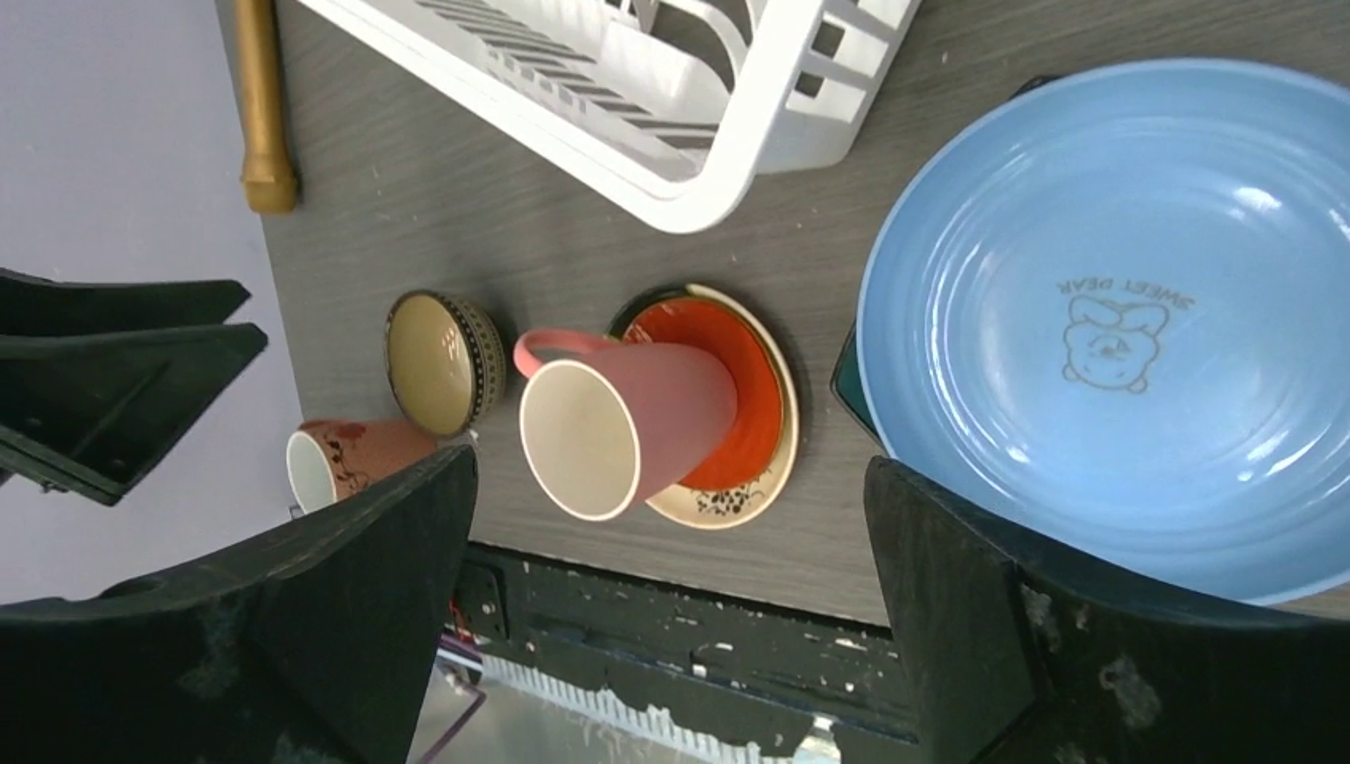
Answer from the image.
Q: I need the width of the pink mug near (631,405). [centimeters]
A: 11.5cm
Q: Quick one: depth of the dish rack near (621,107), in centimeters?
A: 30.8cm
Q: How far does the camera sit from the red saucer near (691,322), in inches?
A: 15.8in
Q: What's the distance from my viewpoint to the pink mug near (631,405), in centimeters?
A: 31.4cm
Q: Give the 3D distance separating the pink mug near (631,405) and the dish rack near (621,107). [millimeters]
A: 134mm
